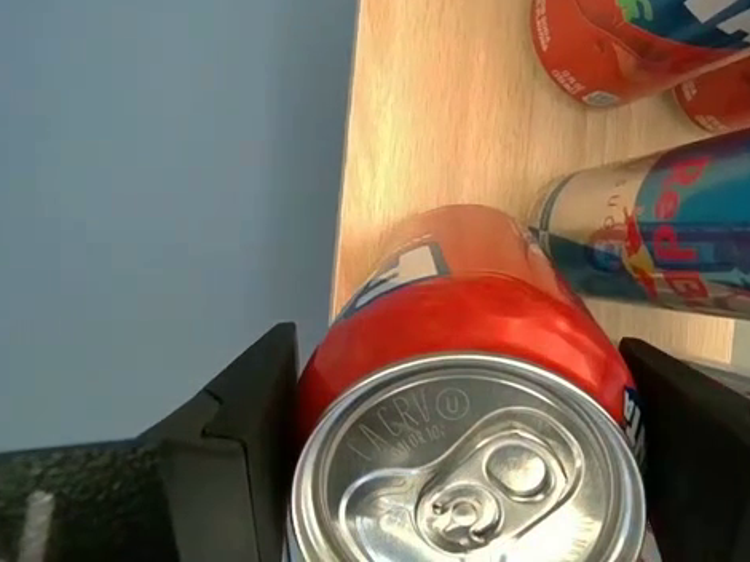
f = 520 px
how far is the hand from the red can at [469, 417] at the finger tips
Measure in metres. 0.048
